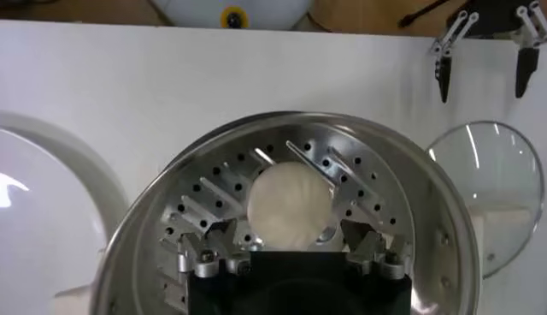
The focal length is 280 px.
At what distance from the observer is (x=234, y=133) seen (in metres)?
0.193

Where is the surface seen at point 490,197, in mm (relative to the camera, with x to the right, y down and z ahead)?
(384, 69, 499)

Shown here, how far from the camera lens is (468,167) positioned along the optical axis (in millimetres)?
482

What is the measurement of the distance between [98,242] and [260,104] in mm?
276

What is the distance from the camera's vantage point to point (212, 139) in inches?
7.47

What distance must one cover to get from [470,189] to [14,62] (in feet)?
2.271

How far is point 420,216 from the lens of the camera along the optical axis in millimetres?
283

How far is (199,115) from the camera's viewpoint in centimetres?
38.2

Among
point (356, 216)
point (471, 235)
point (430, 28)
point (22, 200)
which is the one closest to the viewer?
point (471, 235)

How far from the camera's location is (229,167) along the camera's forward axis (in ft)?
0.828

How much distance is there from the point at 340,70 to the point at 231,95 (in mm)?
166

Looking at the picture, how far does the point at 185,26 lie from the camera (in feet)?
2.725

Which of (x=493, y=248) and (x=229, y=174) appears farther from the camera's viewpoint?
(x=493, y=248)

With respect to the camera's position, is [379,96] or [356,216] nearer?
[356,216]

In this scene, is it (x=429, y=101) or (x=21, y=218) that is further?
(x=429, y=101)

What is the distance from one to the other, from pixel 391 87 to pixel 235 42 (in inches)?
9.71

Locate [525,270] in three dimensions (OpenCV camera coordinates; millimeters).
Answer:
(489, 218, 547)

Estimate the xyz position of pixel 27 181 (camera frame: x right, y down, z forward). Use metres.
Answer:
(-0.305, 0.027, 0.339)

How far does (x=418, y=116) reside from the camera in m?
0.451

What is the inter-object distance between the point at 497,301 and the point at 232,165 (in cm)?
61.8

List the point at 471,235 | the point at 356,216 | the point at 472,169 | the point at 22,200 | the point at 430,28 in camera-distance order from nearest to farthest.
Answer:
the point at 471,235 → the point at 356,216 → the point at 22,200 → the point at 472,169 → the point at 430,28

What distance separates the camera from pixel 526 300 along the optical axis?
0.560 metres

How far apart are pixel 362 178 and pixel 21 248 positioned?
1.402 ft
